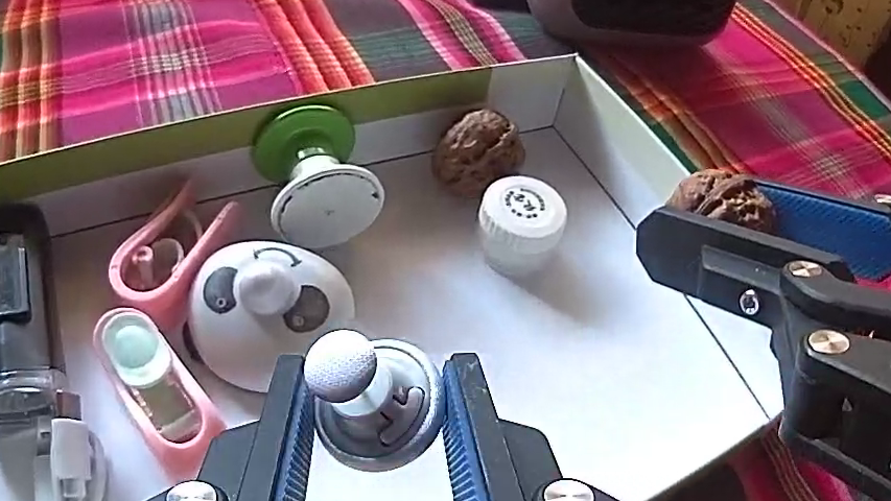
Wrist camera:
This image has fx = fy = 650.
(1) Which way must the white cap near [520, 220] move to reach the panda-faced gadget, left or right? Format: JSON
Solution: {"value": "left"}
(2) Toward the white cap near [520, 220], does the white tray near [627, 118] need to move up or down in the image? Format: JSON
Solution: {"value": "down"}
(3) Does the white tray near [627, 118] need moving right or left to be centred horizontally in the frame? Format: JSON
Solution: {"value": "left"}
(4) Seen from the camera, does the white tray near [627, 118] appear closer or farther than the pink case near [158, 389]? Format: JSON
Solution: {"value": "farther"}
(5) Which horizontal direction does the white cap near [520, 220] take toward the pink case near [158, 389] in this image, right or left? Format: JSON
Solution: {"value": "left"}
